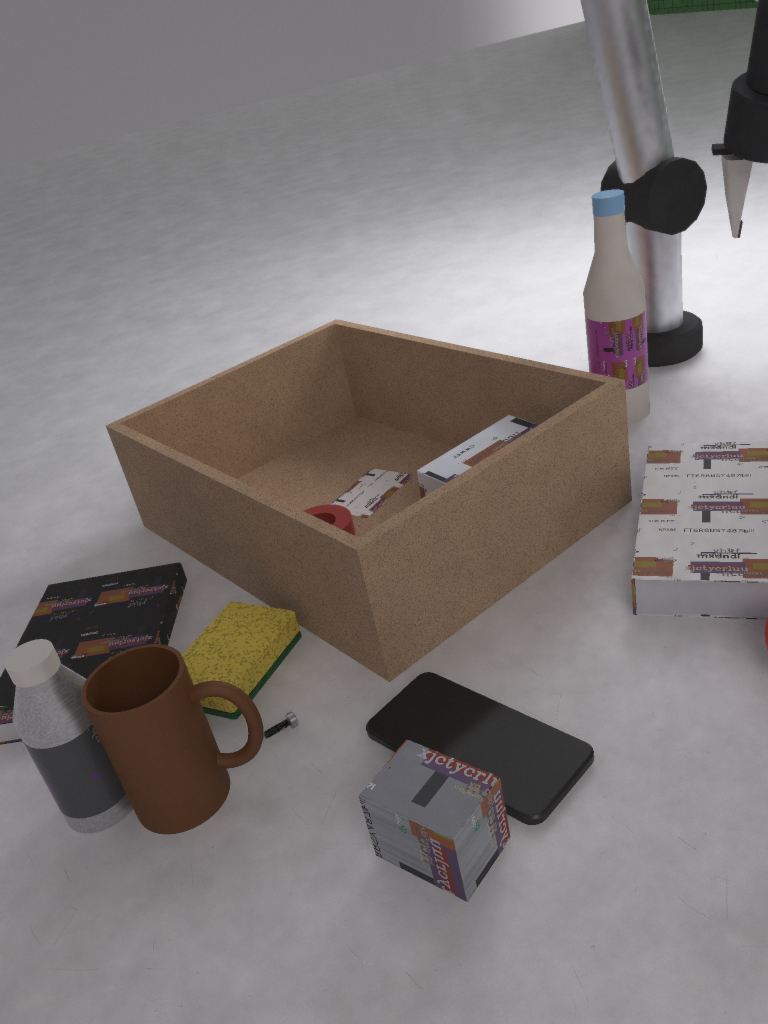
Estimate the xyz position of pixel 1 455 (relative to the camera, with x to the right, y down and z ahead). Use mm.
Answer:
(-511, -76, 1205)

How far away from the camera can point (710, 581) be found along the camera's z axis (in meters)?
0.653

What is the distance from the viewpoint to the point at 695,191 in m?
0.968

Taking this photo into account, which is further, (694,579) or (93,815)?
(694,579)

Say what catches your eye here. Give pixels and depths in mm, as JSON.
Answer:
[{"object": "sponge", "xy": [241, 651], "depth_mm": 694}, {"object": "box", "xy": [436, 818], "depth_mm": 491}]

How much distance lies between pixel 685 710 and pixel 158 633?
16.43 inches

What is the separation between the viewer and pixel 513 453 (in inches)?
27.26

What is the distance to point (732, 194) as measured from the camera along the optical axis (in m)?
0.835

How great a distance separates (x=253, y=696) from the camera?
685mm

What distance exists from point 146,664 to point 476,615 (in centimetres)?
26.3

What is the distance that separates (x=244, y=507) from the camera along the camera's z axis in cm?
72.7

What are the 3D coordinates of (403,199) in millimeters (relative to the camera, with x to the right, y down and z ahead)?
(45, -721, 2079)

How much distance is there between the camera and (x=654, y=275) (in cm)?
101.5

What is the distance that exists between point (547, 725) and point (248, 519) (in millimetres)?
290

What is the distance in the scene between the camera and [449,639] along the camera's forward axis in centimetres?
70.3

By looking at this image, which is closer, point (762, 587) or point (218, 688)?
point (218, 688)

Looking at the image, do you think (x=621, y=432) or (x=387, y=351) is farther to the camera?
(x=387, y=351)

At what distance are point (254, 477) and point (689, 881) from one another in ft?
2.109
